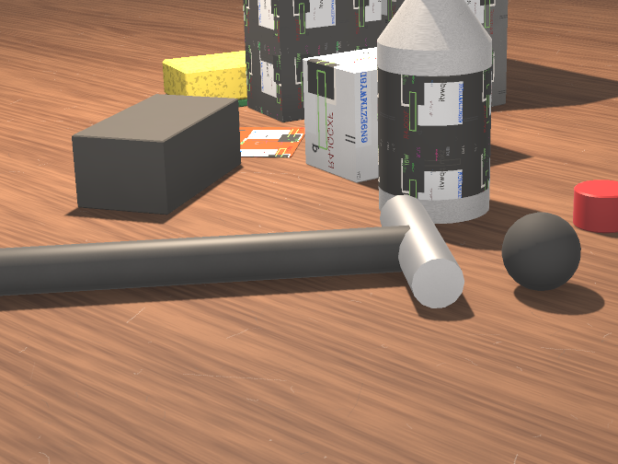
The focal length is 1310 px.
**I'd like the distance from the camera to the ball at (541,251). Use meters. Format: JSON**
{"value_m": 0.653}

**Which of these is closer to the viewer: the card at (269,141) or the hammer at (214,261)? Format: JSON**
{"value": "hammer"}

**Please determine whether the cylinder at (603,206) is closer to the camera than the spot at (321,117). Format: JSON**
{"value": true}

